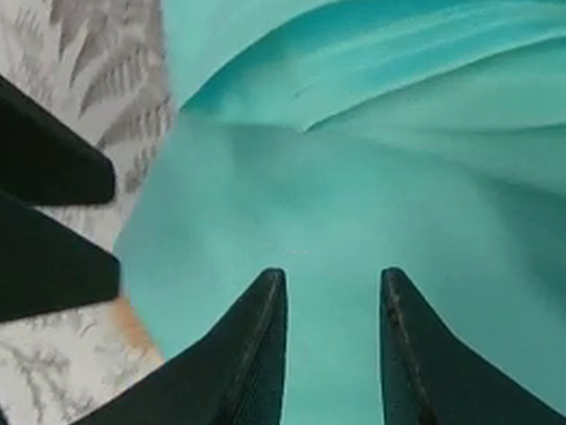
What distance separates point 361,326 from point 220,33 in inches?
3.65

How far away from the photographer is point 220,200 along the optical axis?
10.48 inches

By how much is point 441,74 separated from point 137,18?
0.536 ft

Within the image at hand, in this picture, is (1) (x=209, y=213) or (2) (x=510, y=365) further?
(1) (x=209, y=213)

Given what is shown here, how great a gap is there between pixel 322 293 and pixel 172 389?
0.149 m

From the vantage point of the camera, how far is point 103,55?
1.044 ft

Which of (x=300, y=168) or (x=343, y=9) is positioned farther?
(x=300, y=168)

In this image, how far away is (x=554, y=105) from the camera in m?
0.157

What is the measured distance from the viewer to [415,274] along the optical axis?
216 mm

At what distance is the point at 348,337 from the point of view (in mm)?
235

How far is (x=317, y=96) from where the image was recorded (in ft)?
0.593

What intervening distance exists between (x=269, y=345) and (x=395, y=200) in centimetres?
10.5

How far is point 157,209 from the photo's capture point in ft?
0.950

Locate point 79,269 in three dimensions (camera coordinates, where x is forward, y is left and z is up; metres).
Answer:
(0.196, 0.046, -0.013)

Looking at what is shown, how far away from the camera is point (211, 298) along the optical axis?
275 millimetres

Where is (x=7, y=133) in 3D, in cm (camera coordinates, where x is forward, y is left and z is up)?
(20.7, 6.5, 1.9)

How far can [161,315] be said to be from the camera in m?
0.292

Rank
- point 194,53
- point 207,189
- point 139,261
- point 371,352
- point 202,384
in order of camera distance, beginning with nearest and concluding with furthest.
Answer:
point 202,384
point 194,53
point 371,352
point 207,189
point 139,261

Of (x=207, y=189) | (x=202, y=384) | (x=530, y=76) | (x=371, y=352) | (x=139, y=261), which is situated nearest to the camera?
(x=202, y=384)

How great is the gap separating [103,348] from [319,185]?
0.450 feet

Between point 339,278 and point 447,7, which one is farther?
point 339,278

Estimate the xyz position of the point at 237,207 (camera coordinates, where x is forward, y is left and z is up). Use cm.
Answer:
(26.1, 1.3, 0.2)

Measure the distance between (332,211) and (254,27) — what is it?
0.245ft
